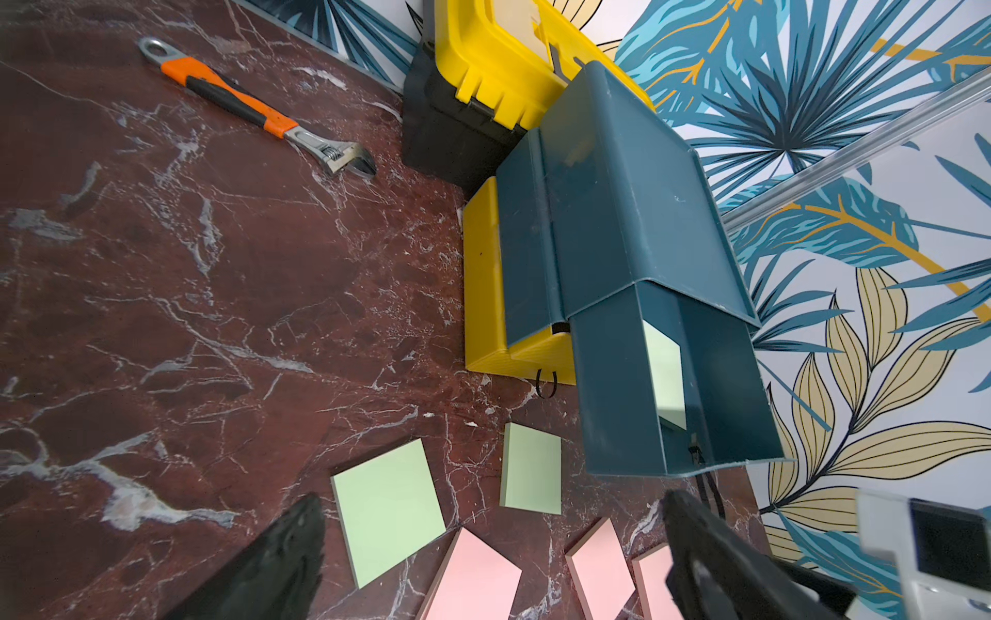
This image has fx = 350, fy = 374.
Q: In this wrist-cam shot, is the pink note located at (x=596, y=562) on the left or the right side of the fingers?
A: right
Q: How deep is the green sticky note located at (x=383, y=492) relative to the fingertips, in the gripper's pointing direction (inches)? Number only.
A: 5.1
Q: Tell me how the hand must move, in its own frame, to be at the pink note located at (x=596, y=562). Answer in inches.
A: 4.5 to the right, 12.7 down, 6.4 forward
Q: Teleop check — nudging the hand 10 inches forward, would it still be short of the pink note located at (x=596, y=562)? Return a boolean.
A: False
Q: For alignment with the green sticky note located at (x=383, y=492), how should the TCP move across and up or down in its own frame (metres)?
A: 0.091 to the left, 0.167 down
